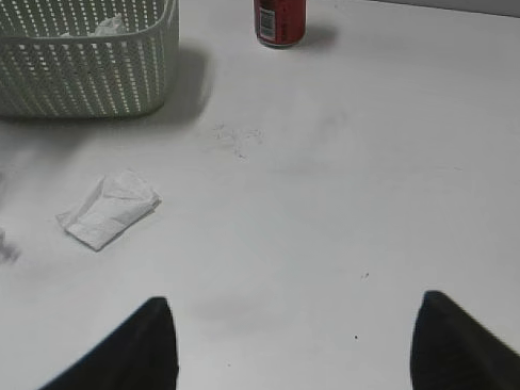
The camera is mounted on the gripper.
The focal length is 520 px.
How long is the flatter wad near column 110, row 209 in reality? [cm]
6.8 centimetres.
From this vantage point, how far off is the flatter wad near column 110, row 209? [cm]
Looks like 40.4 centimetres.
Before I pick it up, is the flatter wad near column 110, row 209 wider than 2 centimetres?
yes
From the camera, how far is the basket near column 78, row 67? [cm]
42.7 centimetres, roughly.
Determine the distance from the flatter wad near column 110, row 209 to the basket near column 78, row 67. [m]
approx 0.123 metres
